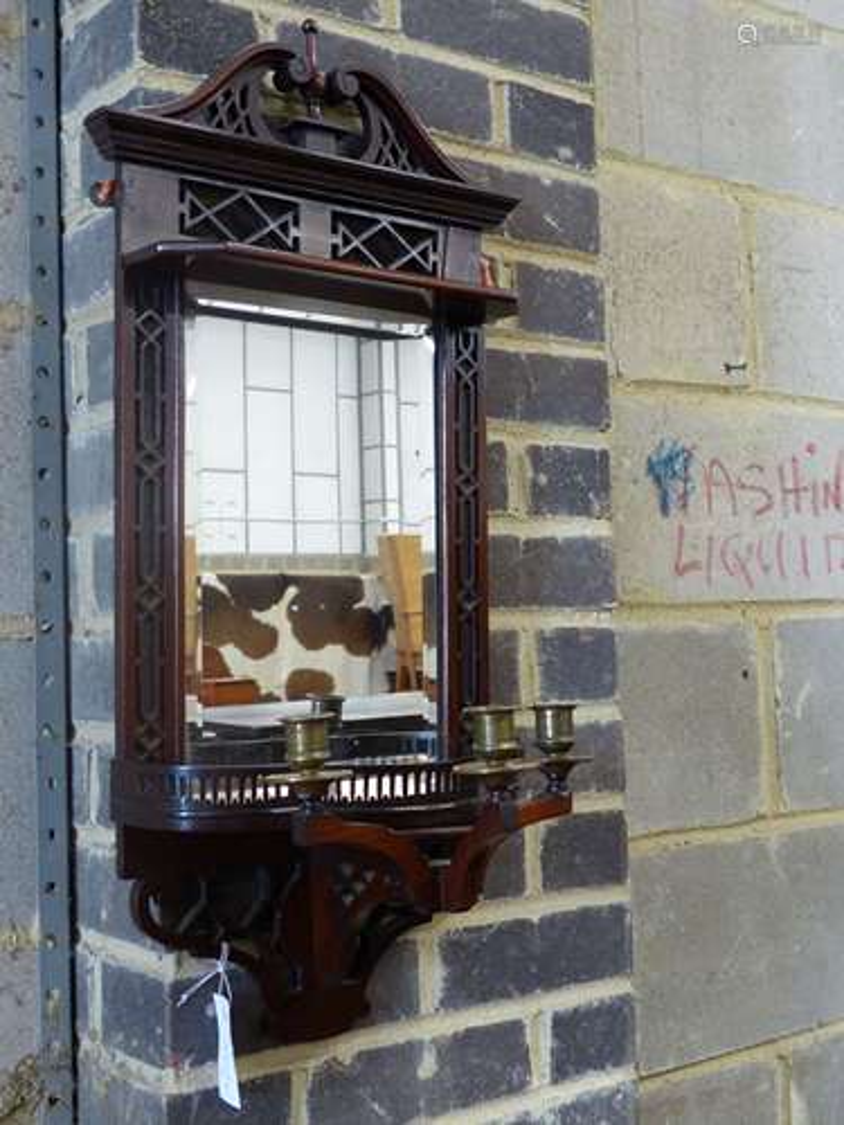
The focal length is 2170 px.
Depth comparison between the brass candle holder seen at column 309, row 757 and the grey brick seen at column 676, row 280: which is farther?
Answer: The grey brick.
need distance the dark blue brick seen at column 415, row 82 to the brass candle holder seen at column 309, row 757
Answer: 0.6 meters.
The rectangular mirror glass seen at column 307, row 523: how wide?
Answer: 0.2 meters.
